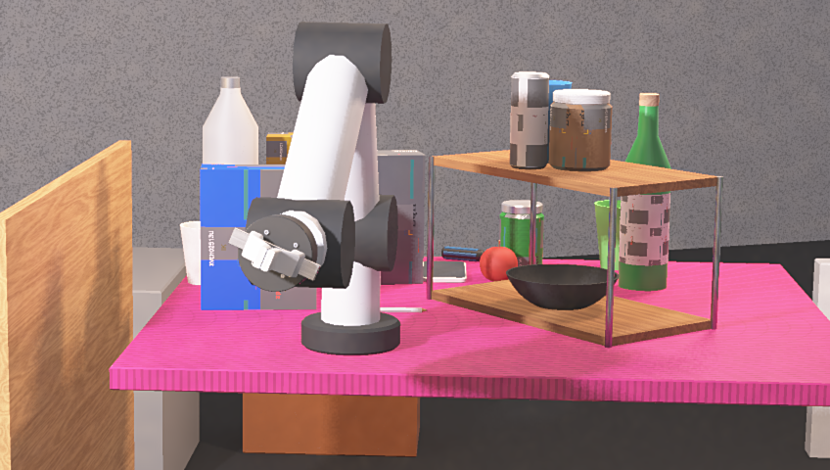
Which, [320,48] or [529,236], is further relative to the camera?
[529,236]

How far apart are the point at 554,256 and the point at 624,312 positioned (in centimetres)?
411.4

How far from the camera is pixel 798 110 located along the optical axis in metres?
7.065

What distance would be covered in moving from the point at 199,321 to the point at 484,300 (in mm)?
421

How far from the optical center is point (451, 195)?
6554 mm

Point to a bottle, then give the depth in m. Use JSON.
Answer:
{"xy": [645, 211], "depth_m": 2.849}

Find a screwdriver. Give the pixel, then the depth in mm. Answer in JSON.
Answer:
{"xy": [461, 254], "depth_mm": 3090}

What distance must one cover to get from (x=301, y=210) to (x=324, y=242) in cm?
5.5

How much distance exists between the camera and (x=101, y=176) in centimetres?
288.3

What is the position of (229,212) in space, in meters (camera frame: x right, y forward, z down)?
(-0.265, 2.658, -0.032)

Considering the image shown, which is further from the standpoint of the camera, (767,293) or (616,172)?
(767,293)

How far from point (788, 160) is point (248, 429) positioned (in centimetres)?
347.7

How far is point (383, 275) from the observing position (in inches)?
113.46

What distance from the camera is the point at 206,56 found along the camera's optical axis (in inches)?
241.12

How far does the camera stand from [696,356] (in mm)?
2437

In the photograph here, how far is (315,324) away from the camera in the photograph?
7.982 feet

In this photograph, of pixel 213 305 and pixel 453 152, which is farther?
pixel 453 152

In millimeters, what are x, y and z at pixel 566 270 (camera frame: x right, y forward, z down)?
(225, 2760, 53)

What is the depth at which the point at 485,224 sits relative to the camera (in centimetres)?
662.5
